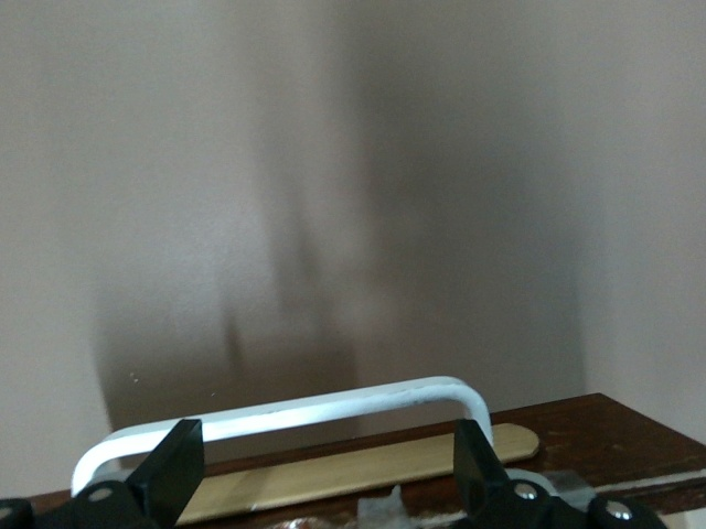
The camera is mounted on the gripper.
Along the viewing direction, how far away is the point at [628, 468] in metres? 0.179
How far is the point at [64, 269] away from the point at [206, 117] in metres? 0.144
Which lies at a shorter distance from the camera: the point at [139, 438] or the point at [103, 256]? point at [139, 438]
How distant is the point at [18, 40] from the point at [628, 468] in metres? 0.418
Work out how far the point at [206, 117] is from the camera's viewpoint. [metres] 0.291
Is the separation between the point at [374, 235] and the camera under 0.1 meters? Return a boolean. False
